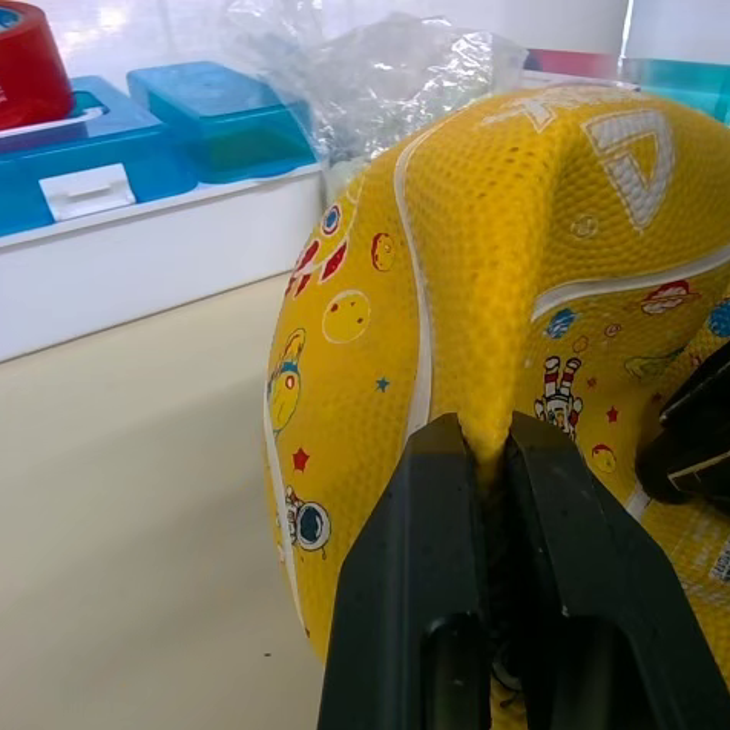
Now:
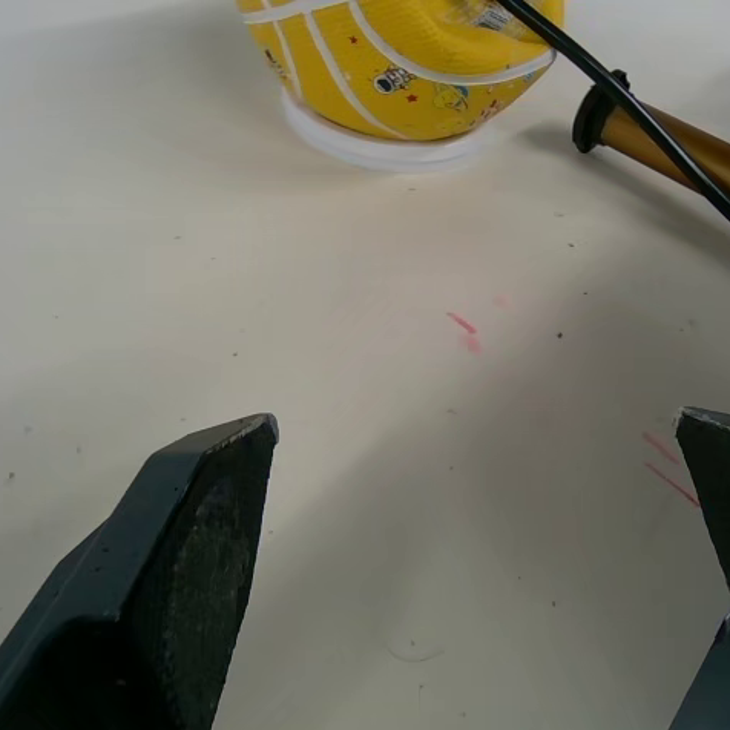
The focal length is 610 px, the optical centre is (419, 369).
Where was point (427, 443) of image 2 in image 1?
out of view
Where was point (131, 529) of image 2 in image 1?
on the gripper
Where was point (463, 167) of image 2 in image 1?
out of view
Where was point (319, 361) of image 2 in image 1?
out of view
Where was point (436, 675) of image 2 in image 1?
out of view
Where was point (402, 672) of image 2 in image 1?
out of view
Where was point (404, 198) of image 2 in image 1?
out of view
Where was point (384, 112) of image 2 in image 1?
out of view
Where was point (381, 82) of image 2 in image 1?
out of view
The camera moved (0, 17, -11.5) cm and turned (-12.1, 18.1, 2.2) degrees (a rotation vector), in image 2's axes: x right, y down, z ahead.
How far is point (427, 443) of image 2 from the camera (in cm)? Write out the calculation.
Same point in image 1: out of view, so can't triangulate
Estimated depth ≈ 20.0 cm
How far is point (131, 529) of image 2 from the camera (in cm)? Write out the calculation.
Same point in image 1: it moves with the camera, so can't triangulate
Estimated depth ≈ 6.2 cm
